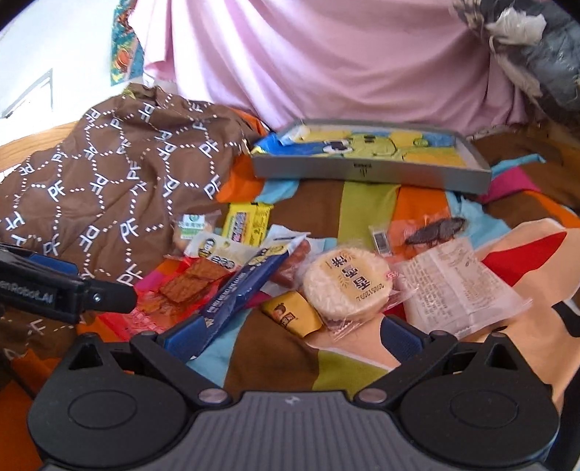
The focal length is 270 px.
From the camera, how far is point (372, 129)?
1.742ft

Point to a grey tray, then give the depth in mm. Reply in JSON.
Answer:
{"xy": [368, 169], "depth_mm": 339}

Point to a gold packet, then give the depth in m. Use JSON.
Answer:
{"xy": [293, 315], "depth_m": 0.203}

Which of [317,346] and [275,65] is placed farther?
[275,65]

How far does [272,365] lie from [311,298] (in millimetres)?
61

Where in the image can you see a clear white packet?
(456, 286)

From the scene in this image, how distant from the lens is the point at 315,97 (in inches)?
21.11

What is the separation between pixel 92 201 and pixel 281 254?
30.8 cm

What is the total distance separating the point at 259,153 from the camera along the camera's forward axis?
38.7 centimetres

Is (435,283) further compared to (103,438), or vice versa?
(435,283)

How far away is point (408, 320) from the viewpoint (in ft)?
0.612

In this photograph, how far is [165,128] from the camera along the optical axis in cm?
41.6

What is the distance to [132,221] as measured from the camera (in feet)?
1.007

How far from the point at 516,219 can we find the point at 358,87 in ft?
1.375

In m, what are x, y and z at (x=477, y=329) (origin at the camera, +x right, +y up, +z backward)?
(0.130, -0.063, -0.146)

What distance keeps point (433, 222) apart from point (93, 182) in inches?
18.94

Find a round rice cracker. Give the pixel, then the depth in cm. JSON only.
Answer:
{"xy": [348, 284], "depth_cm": 20.5}

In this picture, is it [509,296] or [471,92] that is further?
[471,92]

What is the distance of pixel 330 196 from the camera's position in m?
0.347

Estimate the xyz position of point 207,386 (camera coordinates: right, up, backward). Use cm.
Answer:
(-2.1, -3.7, -5.7)

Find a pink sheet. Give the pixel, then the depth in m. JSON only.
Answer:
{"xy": [327, 59], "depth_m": 0.503}

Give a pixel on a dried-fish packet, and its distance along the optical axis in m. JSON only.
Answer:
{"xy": [426, 230], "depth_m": 0.281}

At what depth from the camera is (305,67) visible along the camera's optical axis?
1.691ft
